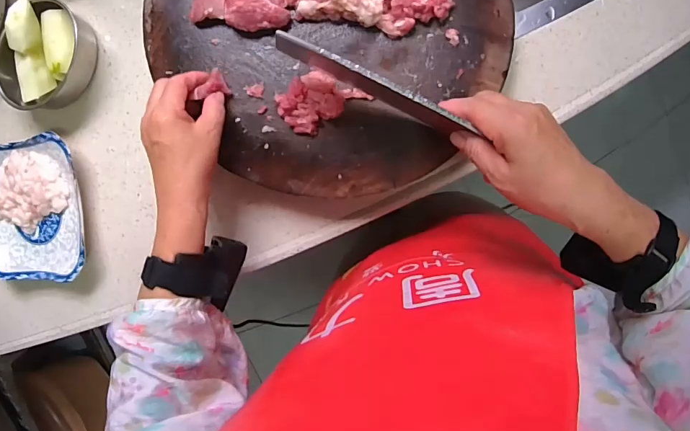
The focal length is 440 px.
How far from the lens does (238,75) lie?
15.63 inches

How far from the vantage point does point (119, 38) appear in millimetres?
443

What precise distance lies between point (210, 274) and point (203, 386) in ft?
0.314

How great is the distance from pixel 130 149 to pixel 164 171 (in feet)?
0.502

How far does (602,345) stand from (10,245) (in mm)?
637

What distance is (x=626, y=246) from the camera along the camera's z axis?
26.8cm

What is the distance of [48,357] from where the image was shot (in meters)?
1.039

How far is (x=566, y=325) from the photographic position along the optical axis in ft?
0.659

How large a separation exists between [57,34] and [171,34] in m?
0.150

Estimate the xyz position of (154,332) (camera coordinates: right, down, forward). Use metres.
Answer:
(-0.142, 0.096, 0.312)

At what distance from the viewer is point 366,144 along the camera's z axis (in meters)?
0.401

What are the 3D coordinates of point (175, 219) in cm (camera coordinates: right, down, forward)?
(-13.5, 0.6, 33.9)

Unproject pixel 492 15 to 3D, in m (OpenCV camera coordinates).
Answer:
(0.155, -0.189, 0.392)

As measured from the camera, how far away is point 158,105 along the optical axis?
0.332 meters

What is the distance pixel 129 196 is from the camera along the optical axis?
461mm

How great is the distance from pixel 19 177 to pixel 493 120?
0.523m

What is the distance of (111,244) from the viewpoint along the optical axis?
1.540 ft
